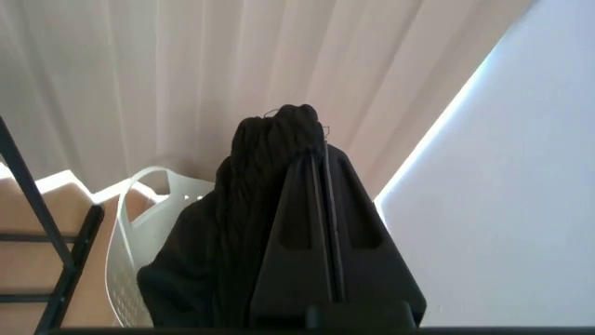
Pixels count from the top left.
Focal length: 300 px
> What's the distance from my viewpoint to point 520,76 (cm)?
Its depth is about 67.8 cm.
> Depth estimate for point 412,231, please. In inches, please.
The depth is 37.7 in.
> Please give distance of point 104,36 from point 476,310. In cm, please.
Around 105.2 cm.
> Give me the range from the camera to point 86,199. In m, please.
0.954 m or so.
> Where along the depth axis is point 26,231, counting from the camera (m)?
About 0.832 m.
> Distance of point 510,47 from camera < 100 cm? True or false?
True.
